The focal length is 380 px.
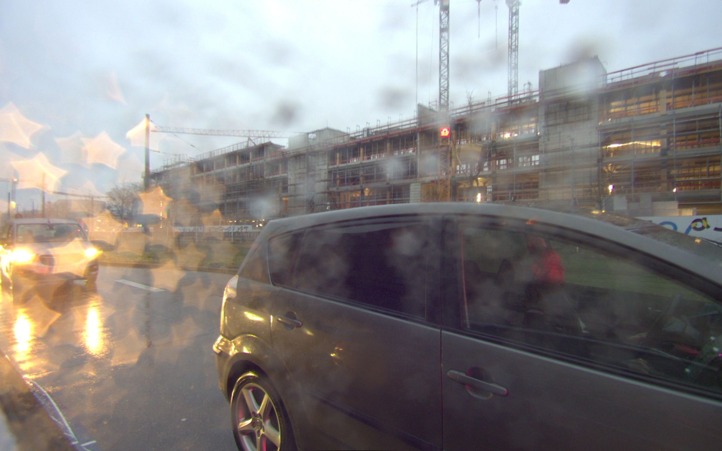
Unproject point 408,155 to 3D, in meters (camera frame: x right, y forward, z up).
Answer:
(7.72, 54.34, 9.71)

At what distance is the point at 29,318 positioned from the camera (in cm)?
899

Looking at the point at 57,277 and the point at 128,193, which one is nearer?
the point at 57,277

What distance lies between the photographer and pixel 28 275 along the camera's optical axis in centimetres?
907

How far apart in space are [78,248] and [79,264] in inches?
15.5

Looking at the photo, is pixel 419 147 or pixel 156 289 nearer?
pixel 156 289

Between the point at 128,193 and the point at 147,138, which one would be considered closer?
the point at 147,138

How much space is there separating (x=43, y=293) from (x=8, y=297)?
24.5 inches

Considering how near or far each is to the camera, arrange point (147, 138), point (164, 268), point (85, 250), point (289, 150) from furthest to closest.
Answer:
point (289, 150) > point (147, 138) > point (164, 268) > point (85, 250)

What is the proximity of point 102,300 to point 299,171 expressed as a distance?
64479 mm

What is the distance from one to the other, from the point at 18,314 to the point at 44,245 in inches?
65.7

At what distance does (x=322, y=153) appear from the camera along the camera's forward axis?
66.1m

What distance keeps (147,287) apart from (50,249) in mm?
2531

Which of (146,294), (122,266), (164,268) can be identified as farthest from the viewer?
(122,266)

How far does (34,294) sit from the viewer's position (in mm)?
9105

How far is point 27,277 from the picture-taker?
9107 millimetres

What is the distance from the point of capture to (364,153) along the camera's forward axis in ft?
198

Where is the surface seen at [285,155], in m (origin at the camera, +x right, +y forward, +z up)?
(-13.39, 71.39, 12.66)

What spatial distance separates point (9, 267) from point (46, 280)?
770mm

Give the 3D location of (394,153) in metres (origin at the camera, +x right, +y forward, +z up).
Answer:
(5.88, 56.38, 10.34)

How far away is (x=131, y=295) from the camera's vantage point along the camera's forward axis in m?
8.45

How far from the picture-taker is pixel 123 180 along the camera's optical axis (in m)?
30.3

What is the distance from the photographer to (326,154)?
66.1 metres
